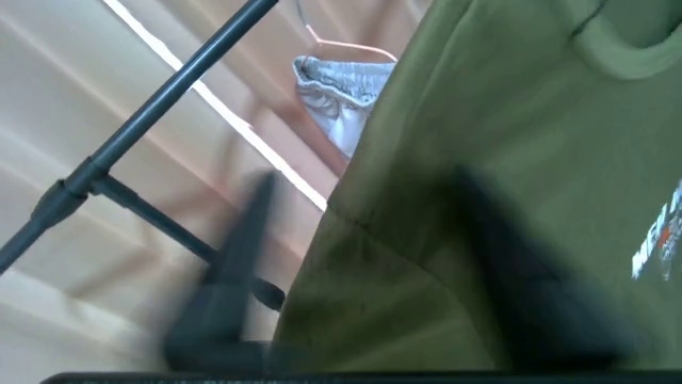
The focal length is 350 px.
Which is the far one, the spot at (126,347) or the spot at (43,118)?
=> the spot at (126,347)
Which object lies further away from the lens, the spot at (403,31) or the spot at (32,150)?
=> the spot at (403,31)
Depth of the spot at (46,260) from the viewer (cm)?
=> 50.4 cm
